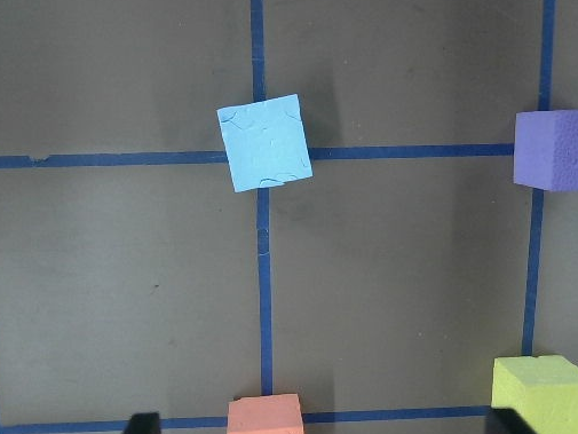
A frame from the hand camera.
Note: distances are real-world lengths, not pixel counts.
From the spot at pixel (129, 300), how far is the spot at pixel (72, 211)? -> 9.0 centimetres
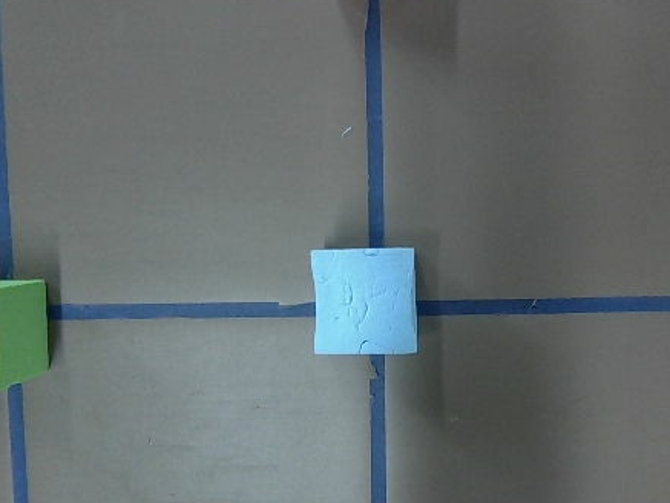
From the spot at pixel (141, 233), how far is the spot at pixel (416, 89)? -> 19.9 centimetres
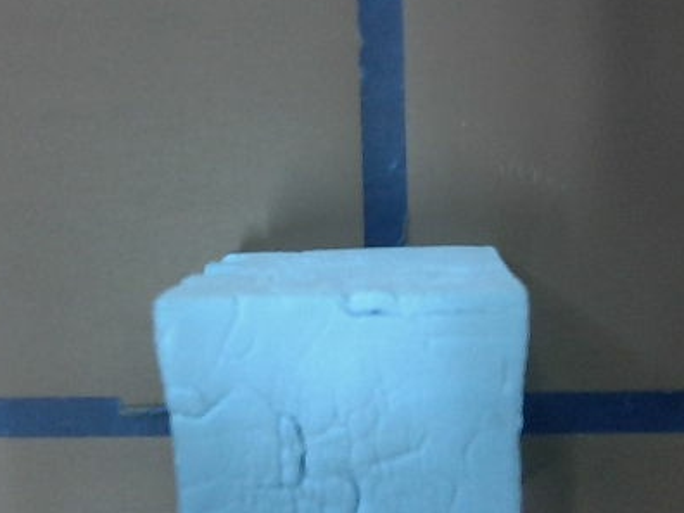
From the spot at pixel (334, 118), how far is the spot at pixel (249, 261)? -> 3.8 centimetres
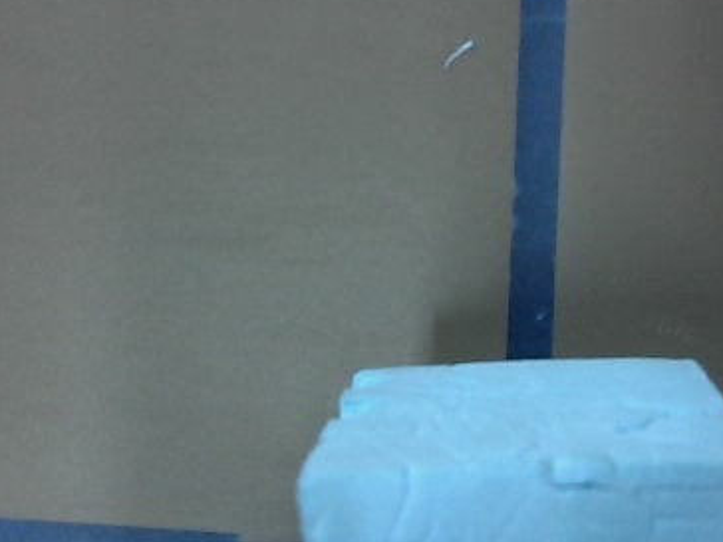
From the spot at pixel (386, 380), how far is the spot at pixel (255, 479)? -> 7.5 centimetres
